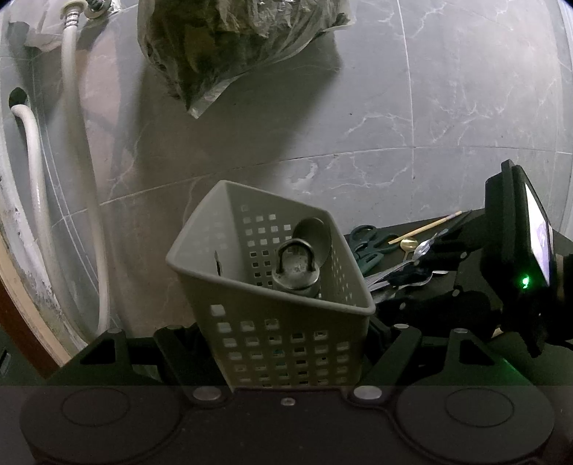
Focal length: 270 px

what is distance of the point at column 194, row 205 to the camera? The photo places the point at column 194, row 205 at a depth of 40.1 centimeters.
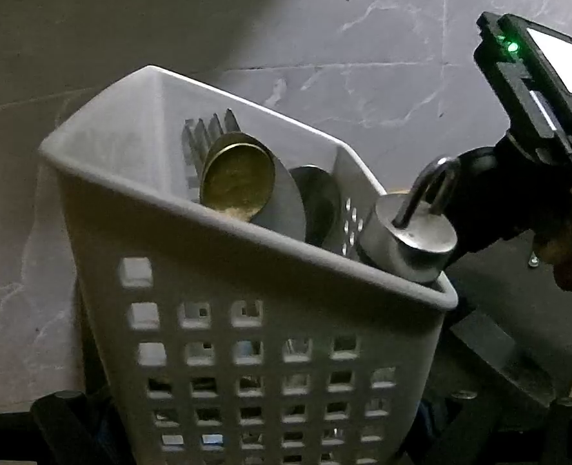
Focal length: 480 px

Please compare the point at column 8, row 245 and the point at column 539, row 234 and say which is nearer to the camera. In the depth comparison of the point at column 8, row 245 and the point at column 539, row 234, the closer one is the point at column 539, row 234.
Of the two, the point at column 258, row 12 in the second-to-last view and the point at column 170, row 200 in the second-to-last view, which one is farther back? In terms of distance to the camera, between the point at column 258, row 12 in the second-to-last view and the point at column 170, row 200 in the second-to-last view the larger belongs to the point at column 170, row 200 in the second-to-last view.
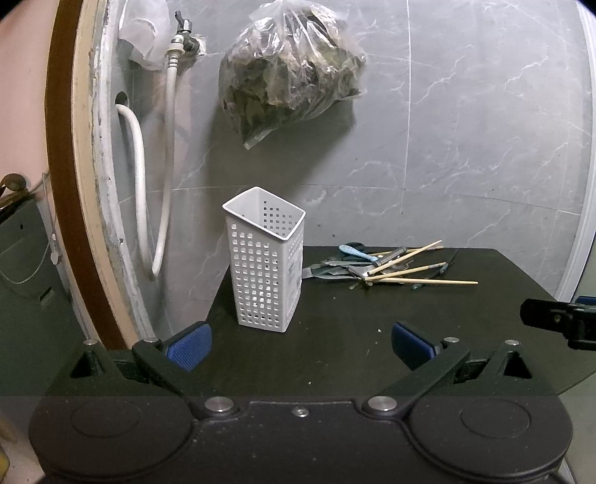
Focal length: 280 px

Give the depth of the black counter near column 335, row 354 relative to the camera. The camera is separated from the black counter near column 335, row 354 by 33.5 centimeters.
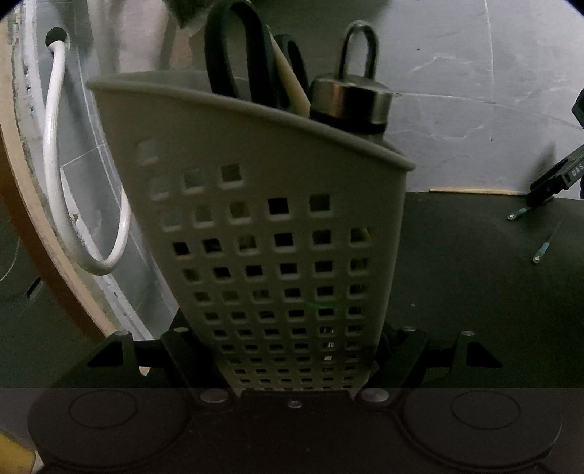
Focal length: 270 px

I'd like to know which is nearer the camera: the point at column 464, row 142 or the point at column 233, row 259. Looking at the point at column 464, row 142 and the point at column 233, row 259, what sits nearer the lens is the point at column 233, row 259.
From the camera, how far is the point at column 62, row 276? The range from the camera to the point at column 62, row 276 is 35.9 centimeters.
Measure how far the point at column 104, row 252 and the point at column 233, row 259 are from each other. The 3D distance between the point at column 104, row 252 and the point at column 233, row 259 comes to 52.2 centimeters.
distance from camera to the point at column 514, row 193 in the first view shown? The camera sees the point at column 514, row 193 in the first view shown at a depth of 12.0 centimeters.
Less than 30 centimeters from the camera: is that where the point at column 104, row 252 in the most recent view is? No.
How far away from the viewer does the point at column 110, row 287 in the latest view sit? In camera coordinates, the point at column 110, row 287 in the latest view has a depth of 45.5 centimeters.
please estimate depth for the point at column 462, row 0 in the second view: As far as I can tell, the point at column 462, row 0 in the second view is 44.0 centimeters from the camera.
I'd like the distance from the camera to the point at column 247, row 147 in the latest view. The camera's distance to the point at column 247, row 147 in the latest view comes out to 5.0 centimeters.
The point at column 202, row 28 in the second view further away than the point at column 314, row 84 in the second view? No.
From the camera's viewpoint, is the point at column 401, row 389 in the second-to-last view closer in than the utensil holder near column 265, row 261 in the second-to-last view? Yes.
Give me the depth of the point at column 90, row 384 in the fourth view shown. From where the picture was taken, the point at column 90, row 384 in the fourth view shown is about 5.0 centimeters away.
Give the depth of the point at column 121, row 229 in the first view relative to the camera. From where the picture was taken, the point at column 121, row 229 in the first view is about 39.1 centimeters away.
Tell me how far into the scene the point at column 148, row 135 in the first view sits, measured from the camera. The distance between the lens and the point at column 148, row 135 in the first view is 34.4 centimeters.
